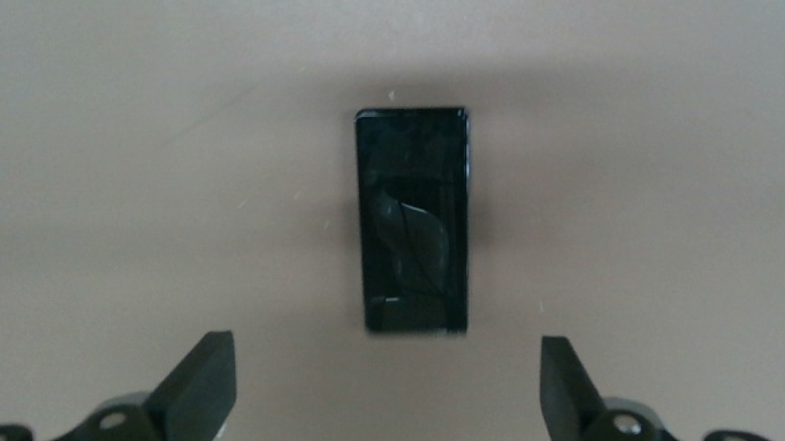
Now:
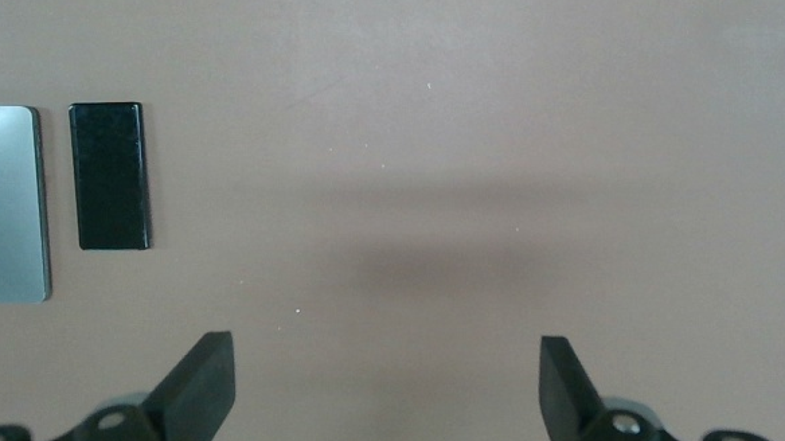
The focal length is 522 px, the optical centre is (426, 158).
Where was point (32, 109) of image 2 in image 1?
out of view
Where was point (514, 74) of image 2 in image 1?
[532, 71]
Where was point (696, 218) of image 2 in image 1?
out of view
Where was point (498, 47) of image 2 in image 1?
[504, 27]
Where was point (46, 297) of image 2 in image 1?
out of view
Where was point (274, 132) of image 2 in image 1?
[148, 183]
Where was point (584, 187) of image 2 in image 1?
[644, 242]
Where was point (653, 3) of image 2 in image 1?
out of view
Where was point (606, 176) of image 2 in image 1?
[680, 224]
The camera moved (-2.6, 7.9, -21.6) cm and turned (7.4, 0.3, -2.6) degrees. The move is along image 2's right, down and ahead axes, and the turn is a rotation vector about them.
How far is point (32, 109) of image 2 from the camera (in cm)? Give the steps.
Same point in image 1: out of view, so can't triangulate
Estimated depth ≈ 54.2 cm
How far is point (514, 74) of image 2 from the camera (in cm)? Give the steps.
Same point in image 1: (532, 71)
Lens distortion: small
Corrected for the turn = (532, 71) rotated by (-7.4, -0.3, 2.6) degrees = (530, 144)
Shift in y = 144 − 74 = 70 px
Pixels from centre = 144 − 158 = -14 px
Depth = (focal length × move down − pixels from centre × move ahead) / shift = (522 × 7.9 − (-14) × (-21.6)) / 70 = (4123.8 − 302.4) / 70 = 3821.4 / 70 = 54.6 cm
